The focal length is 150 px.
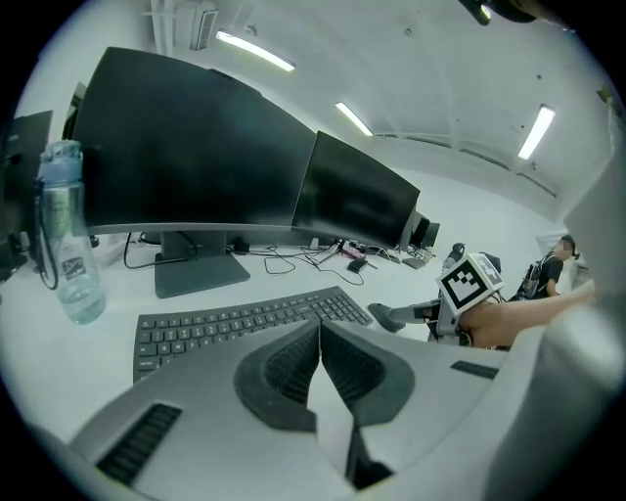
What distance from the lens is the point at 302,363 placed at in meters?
0.081

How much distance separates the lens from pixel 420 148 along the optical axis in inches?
114.43

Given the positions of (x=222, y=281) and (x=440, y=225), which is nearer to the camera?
(x=222, y=281)

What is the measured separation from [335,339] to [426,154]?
4620 millimetres

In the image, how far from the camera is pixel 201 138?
0.634 ft

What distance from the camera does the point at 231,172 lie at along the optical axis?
0.889 ft

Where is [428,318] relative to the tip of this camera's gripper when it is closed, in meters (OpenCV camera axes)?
(0.177, 0.061, 0.084)

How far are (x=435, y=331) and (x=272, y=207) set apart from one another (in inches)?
17.96

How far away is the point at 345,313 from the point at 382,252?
33.96 inches

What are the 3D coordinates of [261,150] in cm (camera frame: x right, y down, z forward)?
(-12.6, -23.1, 29.7)

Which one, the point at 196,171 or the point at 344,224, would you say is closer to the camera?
the point at 196,171

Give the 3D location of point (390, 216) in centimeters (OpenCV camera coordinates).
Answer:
(37.5, -16.1, 68.2)

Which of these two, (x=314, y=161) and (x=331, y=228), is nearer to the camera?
(x=314, y=161)

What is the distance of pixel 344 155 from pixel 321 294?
470 mm

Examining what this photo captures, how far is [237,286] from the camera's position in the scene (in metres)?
0.315

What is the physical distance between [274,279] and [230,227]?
175 mm

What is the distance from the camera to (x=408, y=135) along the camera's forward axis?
2967mm

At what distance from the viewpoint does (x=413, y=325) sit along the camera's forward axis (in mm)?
342

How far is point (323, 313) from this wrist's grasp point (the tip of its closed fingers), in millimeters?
191

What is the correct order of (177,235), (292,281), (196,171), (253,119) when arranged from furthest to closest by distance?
1. (292,281)
2. (177,235)
3. (253,119)
4. (196,171)

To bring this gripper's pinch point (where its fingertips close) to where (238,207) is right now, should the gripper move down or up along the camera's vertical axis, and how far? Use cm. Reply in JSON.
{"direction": "up", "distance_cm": 15.0}

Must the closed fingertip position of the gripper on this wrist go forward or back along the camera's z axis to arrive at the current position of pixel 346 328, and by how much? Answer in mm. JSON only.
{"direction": "back", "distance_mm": 20}

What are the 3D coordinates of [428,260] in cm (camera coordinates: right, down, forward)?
(125.2, 13.2, 140.0)

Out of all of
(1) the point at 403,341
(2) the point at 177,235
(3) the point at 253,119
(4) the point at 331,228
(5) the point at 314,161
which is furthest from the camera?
(4) the point at 331,228

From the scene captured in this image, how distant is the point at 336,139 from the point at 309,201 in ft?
0.781

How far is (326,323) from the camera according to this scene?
0.098m

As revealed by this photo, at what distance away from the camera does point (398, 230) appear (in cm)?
74.9
